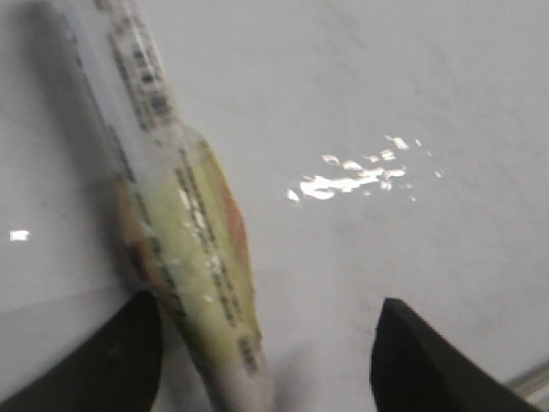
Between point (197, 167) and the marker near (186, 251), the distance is 17 millimetres.
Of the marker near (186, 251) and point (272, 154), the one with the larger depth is point (272, 154).
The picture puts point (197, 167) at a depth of 101 millimetres.
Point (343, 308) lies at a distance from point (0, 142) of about 101 millimetres.
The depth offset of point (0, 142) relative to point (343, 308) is -51 millimetres.
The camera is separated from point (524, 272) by 198 millimetres.
